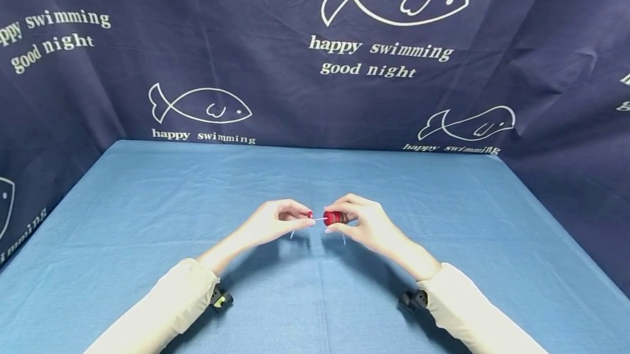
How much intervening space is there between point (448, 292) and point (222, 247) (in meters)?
0.290

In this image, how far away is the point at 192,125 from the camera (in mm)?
688

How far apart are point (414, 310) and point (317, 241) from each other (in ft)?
0.625

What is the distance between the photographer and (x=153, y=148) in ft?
2.263

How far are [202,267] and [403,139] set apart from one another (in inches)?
22.11

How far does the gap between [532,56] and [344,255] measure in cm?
56.0

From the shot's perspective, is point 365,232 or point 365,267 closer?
point 365,232

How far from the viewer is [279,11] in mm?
472

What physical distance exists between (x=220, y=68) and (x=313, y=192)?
34.4cm

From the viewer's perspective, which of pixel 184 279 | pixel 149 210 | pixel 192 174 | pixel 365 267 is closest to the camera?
pixel 184 279

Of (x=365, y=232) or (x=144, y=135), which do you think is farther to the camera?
(x=144, y=135)

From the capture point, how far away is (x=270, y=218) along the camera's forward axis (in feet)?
1.411

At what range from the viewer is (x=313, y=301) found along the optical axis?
1.452 ft

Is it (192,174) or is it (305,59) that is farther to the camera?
(192,174)

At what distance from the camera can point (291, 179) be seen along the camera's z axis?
647mm

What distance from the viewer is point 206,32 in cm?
51.2

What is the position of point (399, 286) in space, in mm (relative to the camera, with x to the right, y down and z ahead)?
(135, 195, 479)

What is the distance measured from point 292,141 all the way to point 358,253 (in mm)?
342

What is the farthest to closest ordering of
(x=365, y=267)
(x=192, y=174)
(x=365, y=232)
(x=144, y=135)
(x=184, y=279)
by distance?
1. (x=144, y=135)
2. (x=192, y=174)
3. (x=365, y=267)
4. (x=365, y=232)
5. (x=184, y=279)

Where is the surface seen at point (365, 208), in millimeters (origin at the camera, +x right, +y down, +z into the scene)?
(72, 51, 422)

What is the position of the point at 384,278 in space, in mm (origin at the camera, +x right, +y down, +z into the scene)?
(114, 184, 487)

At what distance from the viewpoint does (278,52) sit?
52.9 cm

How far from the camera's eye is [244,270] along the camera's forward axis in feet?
1.557
